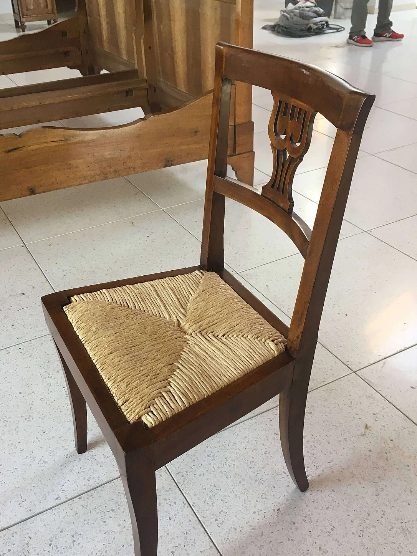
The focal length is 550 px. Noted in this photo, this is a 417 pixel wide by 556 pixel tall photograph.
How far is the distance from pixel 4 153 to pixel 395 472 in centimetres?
161

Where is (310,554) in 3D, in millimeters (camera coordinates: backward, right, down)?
(-1071, 200, 545)

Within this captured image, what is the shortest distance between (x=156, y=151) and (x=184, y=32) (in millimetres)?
569

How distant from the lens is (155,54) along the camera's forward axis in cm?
270

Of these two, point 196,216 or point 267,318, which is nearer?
point 267,318

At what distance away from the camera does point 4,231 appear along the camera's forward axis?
2187mm

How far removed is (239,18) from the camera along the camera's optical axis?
1954mm

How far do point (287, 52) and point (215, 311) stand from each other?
14.2 ft

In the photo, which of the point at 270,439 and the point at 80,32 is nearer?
the point at 270,439

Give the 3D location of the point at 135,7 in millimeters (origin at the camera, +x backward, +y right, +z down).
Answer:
(-2575, -339, -1247)

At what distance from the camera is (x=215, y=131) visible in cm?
110

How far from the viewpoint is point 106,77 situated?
2812mm

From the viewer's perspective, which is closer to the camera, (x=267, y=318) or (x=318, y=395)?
(x=267, y=318)

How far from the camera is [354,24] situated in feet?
16.3

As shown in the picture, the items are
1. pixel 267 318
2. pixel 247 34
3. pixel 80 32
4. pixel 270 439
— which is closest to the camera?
pixel 267 318

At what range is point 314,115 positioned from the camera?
890 mm

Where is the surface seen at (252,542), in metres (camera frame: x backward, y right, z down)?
(-1.09, 0.09, 0.53)

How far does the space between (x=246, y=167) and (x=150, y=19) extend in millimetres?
872

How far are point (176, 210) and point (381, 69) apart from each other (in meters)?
2.73

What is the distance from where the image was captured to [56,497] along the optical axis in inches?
46.5

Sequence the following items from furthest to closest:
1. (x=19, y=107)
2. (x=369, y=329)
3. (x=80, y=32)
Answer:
1. (x=80, y=32)
2. (x=19, y=107)
3. (x=369, y=329)

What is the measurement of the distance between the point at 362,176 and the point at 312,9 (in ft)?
12.2

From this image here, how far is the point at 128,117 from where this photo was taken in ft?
10.8
